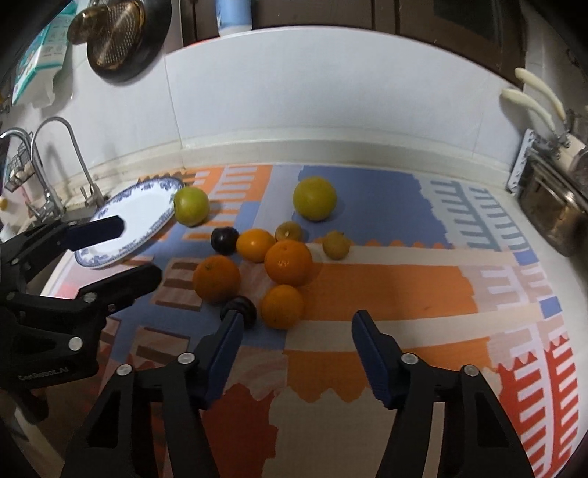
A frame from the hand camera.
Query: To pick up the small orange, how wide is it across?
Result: roughly 0.033 m
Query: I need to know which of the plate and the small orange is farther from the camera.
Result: the plate
